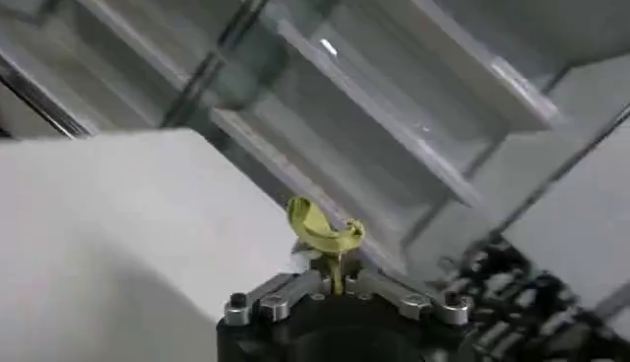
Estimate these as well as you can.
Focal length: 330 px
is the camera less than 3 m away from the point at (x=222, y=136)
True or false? true
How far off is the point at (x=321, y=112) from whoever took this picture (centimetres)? about 140.6 cm
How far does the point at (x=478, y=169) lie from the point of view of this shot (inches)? about 53.6 in
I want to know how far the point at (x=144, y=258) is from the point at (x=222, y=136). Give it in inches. about 44.1 in
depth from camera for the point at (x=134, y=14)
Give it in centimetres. about 126.4 cm
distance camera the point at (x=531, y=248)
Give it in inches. about 64.7 in
